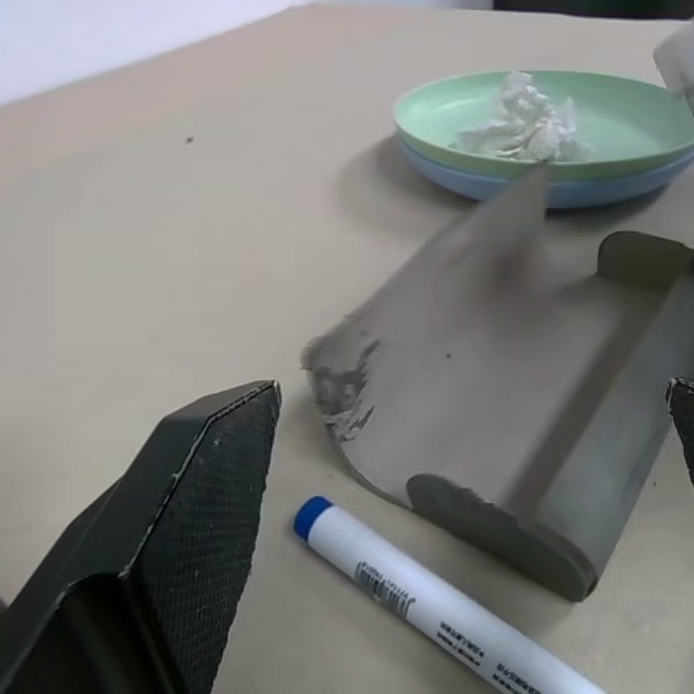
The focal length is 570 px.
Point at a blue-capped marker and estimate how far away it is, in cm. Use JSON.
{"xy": [469, 632], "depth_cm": 13.4}
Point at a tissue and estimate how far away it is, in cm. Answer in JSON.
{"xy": [529, 130], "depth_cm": 31.1}
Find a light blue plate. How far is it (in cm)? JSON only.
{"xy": [606, 191], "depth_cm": 28.9}
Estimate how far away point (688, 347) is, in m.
0.186
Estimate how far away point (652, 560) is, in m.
0.159
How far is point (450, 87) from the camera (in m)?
0.395
